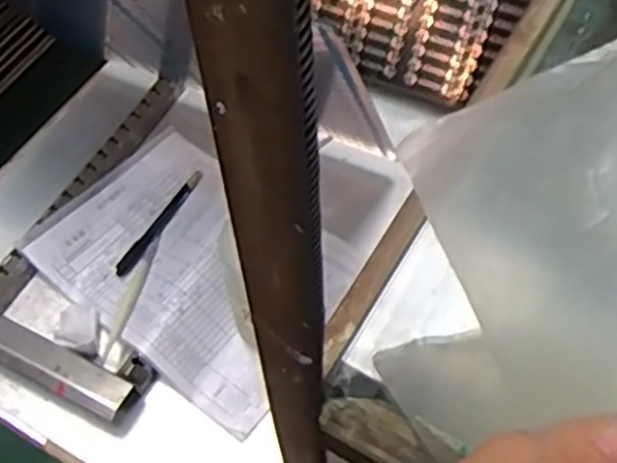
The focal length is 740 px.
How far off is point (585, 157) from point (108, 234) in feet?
1.757

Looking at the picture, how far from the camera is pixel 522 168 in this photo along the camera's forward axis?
0.278m

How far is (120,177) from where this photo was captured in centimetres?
75.4

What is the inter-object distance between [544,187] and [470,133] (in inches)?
1.34

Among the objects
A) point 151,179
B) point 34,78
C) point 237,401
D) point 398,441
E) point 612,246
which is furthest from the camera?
point 34,78

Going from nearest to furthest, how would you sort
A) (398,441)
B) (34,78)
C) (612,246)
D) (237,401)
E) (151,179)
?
(612,246) < (398,441) < (237,401) < (151,179) < (34,78)

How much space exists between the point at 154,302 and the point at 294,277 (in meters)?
0.463

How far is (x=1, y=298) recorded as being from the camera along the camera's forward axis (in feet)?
2.246

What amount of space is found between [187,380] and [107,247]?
6.43 inches

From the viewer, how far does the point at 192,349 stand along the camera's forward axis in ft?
2.127

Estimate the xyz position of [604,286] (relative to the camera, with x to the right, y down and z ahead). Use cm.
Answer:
(10.6, 2.0, 26.8)

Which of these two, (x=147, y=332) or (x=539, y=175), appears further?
(x=147, y=332)

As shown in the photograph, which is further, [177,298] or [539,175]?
[177,298]

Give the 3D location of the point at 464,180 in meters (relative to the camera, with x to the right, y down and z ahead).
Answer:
(0.058, -0.019, 0.278)

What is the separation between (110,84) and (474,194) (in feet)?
2.059

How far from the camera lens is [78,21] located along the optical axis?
3.520ft

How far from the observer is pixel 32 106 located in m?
1.054

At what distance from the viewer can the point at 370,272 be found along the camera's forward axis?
0.370 m

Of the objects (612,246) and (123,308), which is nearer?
(612,246)

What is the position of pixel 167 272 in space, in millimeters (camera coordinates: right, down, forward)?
(-132, 38, 684)

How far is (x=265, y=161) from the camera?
0.178 metres

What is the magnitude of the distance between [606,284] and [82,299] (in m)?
0.522

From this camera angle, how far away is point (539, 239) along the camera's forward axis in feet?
0.904
